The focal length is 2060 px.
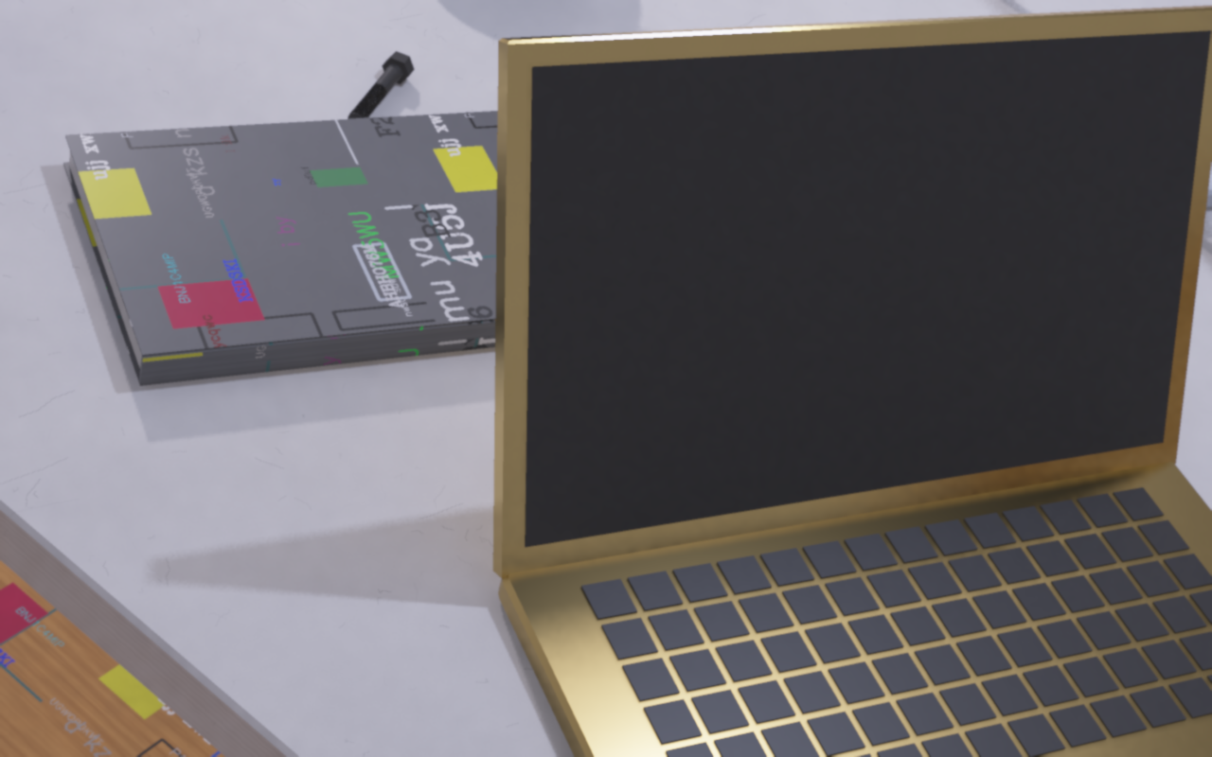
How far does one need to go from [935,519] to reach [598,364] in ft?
0.556

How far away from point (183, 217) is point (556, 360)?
20.5 centimetres

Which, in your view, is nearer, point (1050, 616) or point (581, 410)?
point (581, 410)

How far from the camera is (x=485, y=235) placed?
0.886 m

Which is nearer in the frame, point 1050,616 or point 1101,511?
point 1050,616

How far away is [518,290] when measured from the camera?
71.9cm

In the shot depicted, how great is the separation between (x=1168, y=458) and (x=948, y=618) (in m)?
0.161

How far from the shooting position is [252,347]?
2.637 feet

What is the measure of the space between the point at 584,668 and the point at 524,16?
434mm

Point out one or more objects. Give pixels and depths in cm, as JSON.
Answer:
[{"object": "laptop", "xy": [856, 385], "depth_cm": 79.7}, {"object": "bolt", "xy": [384, 83], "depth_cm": 96.2}]

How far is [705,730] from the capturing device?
717mm

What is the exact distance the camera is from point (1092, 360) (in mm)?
848

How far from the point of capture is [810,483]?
80.0 centimetres

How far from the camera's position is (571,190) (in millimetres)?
716

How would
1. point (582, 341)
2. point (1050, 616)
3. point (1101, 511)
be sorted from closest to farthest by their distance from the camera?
point (582, 341), point (1050, 616), point (1101, 511)

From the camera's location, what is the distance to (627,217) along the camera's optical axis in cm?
72.9

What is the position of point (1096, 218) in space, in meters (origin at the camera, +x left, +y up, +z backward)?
(-0.197, 0.064, -0.827)

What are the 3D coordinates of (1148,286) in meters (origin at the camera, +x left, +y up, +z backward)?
(-0.224, 0.038, -0.850)
